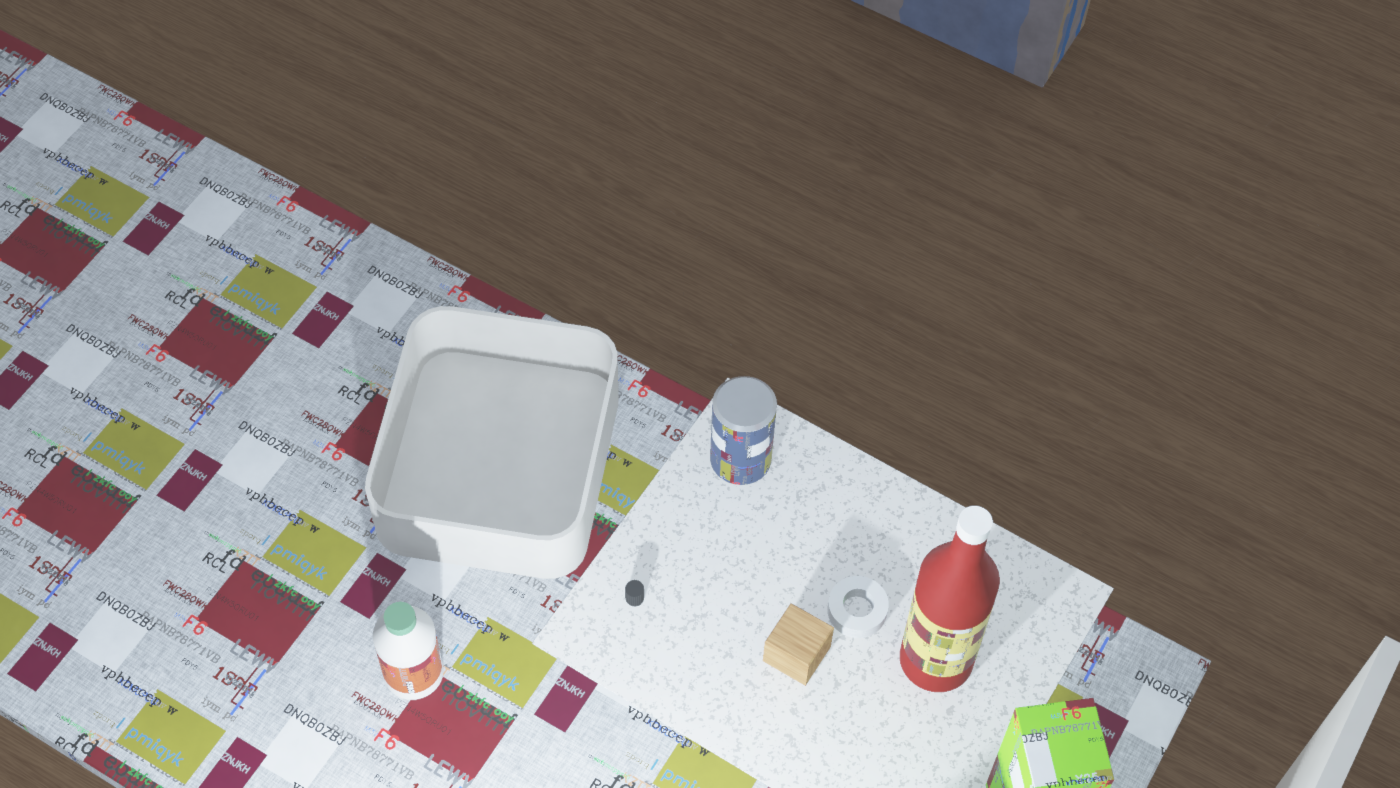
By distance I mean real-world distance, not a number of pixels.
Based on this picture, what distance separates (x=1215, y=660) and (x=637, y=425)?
4.012 feet

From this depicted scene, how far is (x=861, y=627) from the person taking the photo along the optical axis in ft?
6.899

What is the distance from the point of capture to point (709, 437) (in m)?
2.236

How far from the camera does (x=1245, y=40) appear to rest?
12.085 feet

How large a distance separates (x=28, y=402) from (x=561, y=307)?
4.062ft

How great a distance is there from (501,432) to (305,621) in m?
0.292

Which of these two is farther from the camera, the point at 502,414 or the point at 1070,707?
the point at 502,414

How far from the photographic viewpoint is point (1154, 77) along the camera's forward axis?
11.930ft

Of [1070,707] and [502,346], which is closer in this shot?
[1070,707]

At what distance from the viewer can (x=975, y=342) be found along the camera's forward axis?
334.6cm

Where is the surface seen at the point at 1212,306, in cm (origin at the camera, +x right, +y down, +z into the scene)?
(83.7, -14.3, 339.0)

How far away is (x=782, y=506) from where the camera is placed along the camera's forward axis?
7.198 feet

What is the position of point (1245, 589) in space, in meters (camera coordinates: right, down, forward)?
(0.822, 0.295, 3.127)

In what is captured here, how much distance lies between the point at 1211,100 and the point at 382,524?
2035 mm

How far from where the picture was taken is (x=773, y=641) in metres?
2.059

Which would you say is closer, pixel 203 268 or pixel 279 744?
pixel 279 744

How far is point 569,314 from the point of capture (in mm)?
3360
